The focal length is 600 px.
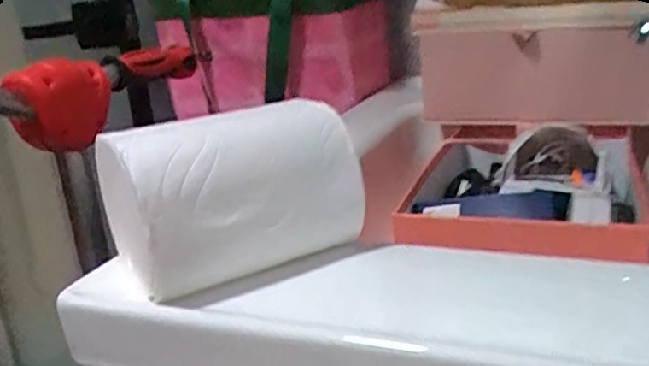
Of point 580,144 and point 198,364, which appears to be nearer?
point 198,364

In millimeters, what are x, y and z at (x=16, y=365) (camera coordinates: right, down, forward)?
(-680, 403, 1336)

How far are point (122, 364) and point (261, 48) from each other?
0.563 metres

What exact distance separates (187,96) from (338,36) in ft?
0.855

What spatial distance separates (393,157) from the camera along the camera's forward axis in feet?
2.492

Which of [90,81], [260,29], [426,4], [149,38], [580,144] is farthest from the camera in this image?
[149,38]

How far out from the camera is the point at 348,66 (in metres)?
0.774

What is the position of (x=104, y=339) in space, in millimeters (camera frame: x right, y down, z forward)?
(-118, 84, 325)

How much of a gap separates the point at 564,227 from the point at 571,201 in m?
0.166

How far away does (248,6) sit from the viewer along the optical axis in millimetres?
824

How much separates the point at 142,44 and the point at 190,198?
720mm

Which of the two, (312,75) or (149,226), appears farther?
(312,75)

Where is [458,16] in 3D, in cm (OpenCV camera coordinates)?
(15.6, -19.3, 70.4)

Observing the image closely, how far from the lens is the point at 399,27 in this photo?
2.414 ft

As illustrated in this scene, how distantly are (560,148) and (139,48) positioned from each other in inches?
26.18

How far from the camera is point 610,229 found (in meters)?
0.404

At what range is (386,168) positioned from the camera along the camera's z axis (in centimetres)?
77.5

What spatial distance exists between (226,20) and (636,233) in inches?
25.84

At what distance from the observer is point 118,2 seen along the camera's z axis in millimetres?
945

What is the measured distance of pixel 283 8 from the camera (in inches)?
31.18

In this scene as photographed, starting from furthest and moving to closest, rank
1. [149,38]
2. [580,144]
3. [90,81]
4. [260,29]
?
[149,38]
[260,29]
[580,144]
[90,81]

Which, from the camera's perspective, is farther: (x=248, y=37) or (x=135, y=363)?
(x=248, y=37)

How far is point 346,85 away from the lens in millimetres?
792
